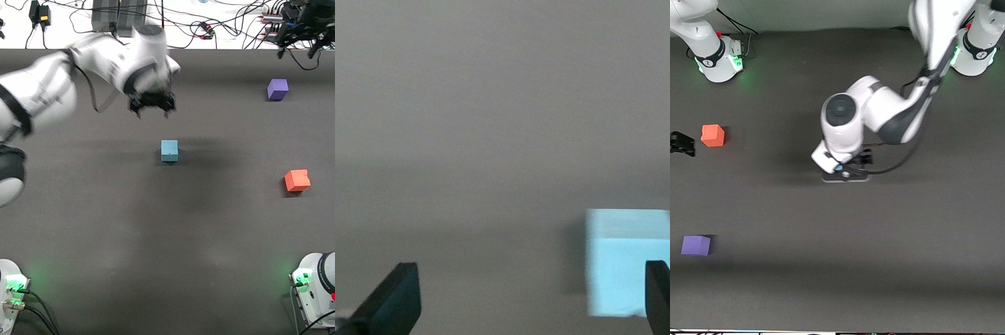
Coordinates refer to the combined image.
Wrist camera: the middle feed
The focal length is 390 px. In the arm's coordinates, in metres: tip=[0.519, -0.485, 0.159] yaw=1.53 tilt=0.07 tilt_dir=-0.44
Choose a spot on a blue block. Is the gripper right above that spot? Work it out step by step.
Blue block: pixel (630, 257)
Where the gripper would land: (550, 186)
Gap right in the image ≈ 0.056 m
Gap up in the image ≈ -0.033 m
Image right, in the arm's axes = (cos(yaw), sin(yaw)) = (cos(1.53), sin(1.53)) = (0.041, 0.999)
Image up, in the arm's axes = (-sin(yaw), cos(yaw)) = (-0.999, 0.041)
Move = gap right × image right + gap up × image up = 0.056 × (0.041, 0.999) + (-0.033) × (-0.999, 0.041) = (0.035, 0.055) m
Goal = tip + move = (0.519, -0.485) + (0.035, 0.055) = (0.554, -0.430) m
Length of the move = √(0.035² + 0.055²) = 0.065 m
Lined up (within 0.02 m)? 0.065 ≥ 0.02, so no
